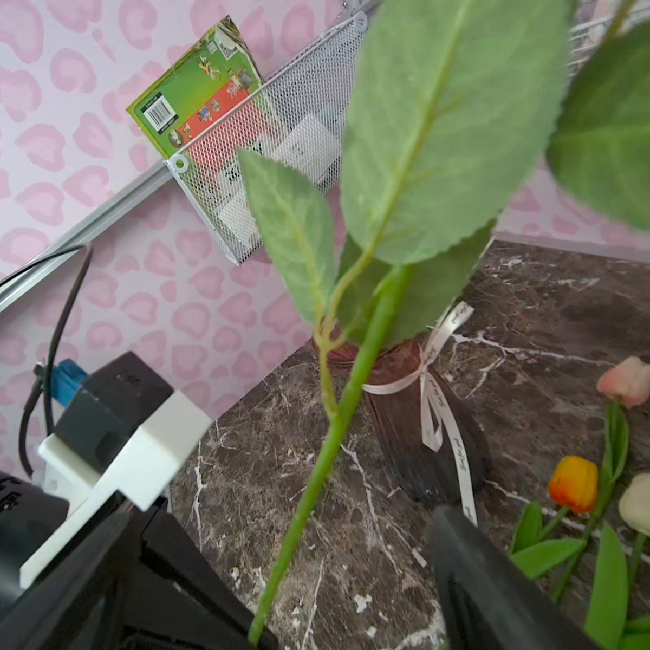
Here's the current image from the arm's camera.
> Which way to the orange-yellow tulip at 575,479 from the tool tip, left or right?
The answer is right.
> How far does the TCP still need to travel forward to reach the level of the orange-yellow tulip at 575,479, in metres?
Estimated 0.165 metres.
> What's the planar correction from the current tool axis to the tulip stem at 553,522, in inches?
It's 9.5 inches to the right and 7.8 inches down in the gripper's frame.
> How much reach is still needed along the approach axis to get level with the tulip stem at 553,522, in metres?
Around 0.152 metres to go.
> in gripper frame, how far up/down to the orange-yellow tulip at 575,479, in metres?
Move 0.164 metres down.
